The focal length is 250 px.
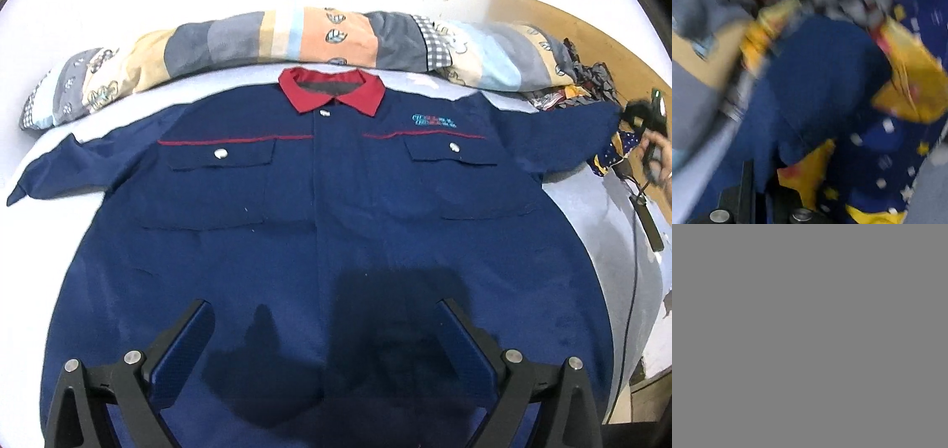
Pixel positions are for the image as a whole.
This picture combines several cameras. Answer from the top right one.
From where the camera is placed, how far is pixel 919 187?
0.20 meters

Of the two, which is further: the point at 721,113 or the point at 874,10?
the point at 721,113

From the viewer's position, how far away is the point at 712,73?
0.32 metres

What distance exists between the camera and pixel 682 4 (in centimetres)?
28.1

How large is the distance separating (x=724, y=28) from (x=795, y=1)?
9.7 cm

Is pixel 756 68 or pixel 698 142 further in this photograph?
pixel 698 142

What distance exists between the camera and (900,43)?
206 millimetres

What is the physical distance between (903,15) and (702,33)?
0.805ft

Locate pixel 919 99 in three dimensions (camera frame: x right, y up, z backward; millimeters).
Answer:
(89, 9, -186)

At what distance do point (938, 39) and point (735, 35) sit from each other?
240mm

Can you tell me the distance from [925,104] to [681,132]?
12.80 inches

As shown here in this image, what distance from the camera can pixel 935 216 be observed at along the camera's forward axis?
17.9 centimetres

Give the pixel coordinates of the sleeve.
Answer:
(814, 84)

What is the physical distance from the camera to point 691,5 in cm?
28.0

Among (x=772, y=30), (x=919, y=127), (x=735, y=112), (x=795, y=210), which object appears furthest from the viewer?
(x=735, y=112)

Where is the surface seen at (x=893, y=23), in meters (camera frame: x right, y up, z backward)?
(0.083, 0.081, -0.216)

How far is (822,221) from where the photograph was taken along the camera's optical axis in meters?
0.08

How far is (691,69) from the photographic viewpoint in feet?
1.01
